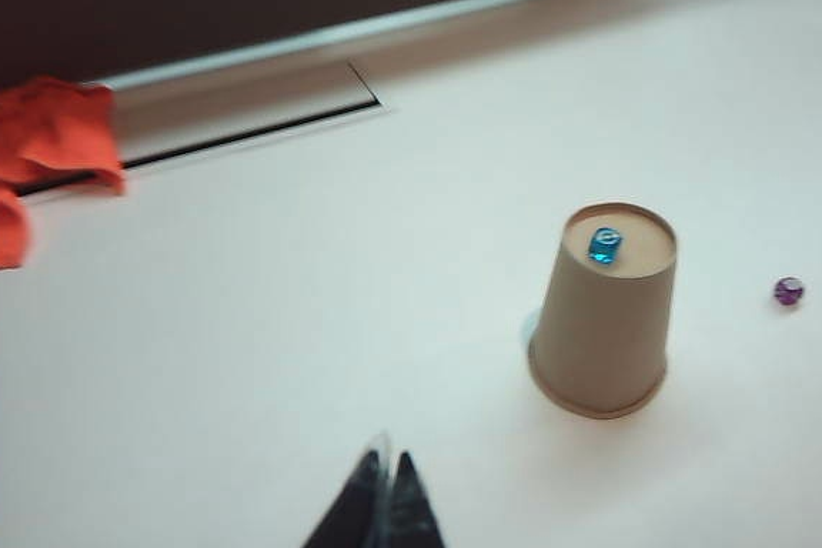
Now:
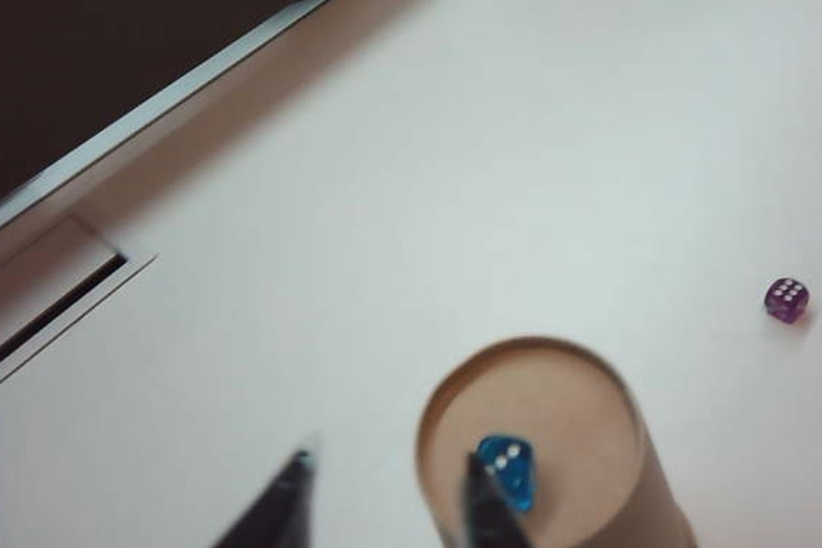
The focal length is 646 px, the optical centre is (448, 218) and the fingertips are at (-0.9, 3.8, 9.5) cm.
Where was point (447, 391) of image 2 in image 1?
[592, 211]
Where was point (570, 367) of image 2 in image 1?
[653, 227]
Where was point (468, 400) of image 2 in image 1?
[601, 218]
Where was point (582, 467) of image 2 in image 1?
[639, 260]
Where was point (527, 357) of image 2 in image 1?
[634, 216]
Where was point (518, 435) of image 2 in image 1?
[619, 233]
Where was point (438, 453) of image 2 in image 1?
[579, 226]
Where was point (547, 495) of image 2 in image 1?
[617, 263]
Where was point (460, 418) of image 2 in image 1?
[594, 221]
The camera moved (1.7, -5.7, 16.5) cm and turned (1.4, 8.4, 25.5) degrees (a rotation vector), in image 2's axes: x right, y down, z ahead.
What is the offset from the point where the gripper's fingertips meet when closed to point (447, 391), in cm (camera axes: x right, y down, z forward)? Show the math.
In image 1: (592, 211)
Lens distortion: small
Without the rotation = (592, 211) rotated by (-1.4, -8.4, -25.5) degrees = (485, 187)
Disparity in y = 187 - 391 = -204 px
Pixels from centre = 187 - 218 = -31 px
Depth = (focal length * move down - pixels from centre * move ahead) / disparity = (646 * (-5.7) - (-31) * 16.5) / (-204) = (-3682.2 - (-511.5)) / (-204) = -3170.7 / (-204) = 15.5 cm
Right of the camera = (x - centre x) * depth / focal length = (447 - 448) * 15.5 / 646 = 0.0 cm
Down from the camera = (y - centre y) * depth / focal length = (391 - 218) * 15.5 / 646 = 4.2 cm
Offset = (right, down, depth) - fingertips = (0.0, 4.2, 15.5) - (-0.9, 3.8, 9.5) = (0.9, 0.4, 6.0) cm
Is that point where the fingertips would close? no
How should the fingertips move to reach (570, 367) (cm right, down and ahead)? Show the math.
In image 1: (653, 227)
Lens distortion: small
Without the rotation = (653, 227) rotated by (-1.4, -8.4, -25.5) degrees = (544, 176)
Disparity in y = 176 - 367 = -191 px
Pixels from centre = 176 - 218 = -42 px
Depth = (focal length * move down - pixels from centre * move ahead) / disparity = (646 * (-5.7) - (-42) * 16.5) / (-191) = (-3682.2 - (-693)) / (-191) = -2989.2 / (-191) = 15.7 cm
Right of the camera = (x - centre x) * depth / focal length = (570 - 448) * 15.7 / 646 = 3.0 cm
Down from the camera = (y - centre y) * depth / focal length = (367 - 218) * 15.7 / 646 = 3.6 cm
Offset = (right, down, depth) - fingertips = (3.0, 3.6, 15.7) - (-0.9, 3.8, 9.5) = (3.9, -0.2, 6.2) cm
Is that point where the fingertips would close? no
